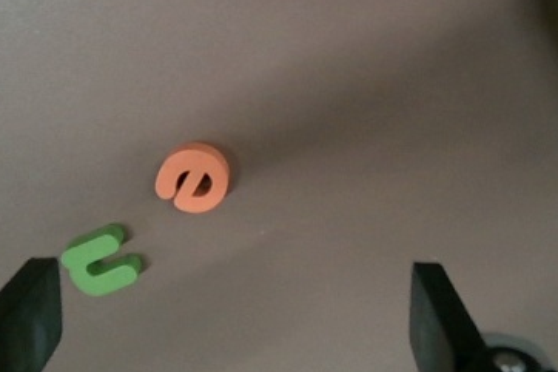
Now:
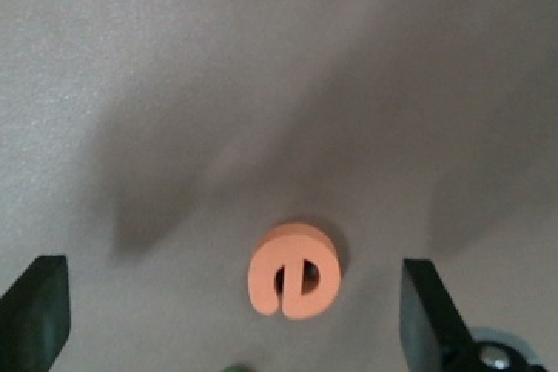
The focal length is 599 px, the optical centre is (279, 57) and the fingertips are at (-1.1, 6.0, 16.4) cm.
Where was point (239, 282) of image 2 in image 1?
[152, 169]
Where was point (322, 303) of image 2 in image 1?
[205, 206]
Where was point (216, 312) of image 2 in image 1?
[125, 182]
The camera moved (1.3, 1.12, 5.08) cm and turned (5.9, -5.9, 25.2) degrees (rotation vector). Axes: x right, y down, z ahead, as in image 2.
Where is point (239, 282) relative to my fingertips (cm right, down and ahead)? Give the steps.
Same point in image 1: (152, 169)
Lens distortion: small
Without the rotation = (152, 169) rotated by (-5.9, 5.9, -25.2) degrees = (285, 262)
Parallax in x = 285 - 239 = 46 px
Pixels from centre = 285 - 279 = 6 px
Depth = (focal length * move right - pixels from centre * move ahead) / parallax = (599 * 1.3 - 6 * 5.08) / 46 = (778.7 - 30.48) / 46 = 748.22 / 46 = 16.3 cm
Right of the camera = (x - centre x) * depth / focal length = (239 - 279) * 16.3 / 599 = -1.1 cm
Down from the camera = (y - centre y) * depth / focal length = (282 - 57) * 16.3 / 599 = 6.1 cm
From the fingertips = (right, down, depth) - fingertips = (-1.1, 6.1, 16.3) - (-1.1, 6.0, 16.4) = (0.0, 0.1, -0.1) cm
Between the fingers? yes
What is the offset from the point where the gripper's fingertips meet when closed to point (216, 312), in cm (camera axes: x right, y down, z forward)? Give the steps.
Same point in image 1: (125, 182)
Lens distortion: small
Without the rotation = (125, 182) rotated by (-5.9, 5.9, -25.2) degrees = (265, 285)
Parallax in x = 265 - 216 = 49 px
Pixels from centre = 265 - 279 = -14 px
Depth = (focal length * move right - pixels from centre * move ahead) / parallax = (599 * 1.3 - (-14) * 5.08) / 49 = (778.7 - (-71.12)) / 49 = 849.82 / 49 = 17.3 cm
Right of the camera = (x - centre x) * depth / focal length = (216 - 279) * 17.3 / 599 = -1.8 cm
Down from the camera = (y - centre y) * depth / focal length = (312 - 57) * 17.3 / 599 = 7.4 cm
From the fingertips = (right, down, depth) - fingertips = (-1.8, 7.4, 17.3) - (-1.1, 6.0, 16.4) = (-0.7, 1.4, 0.9) cm
Between the fingers? maybe
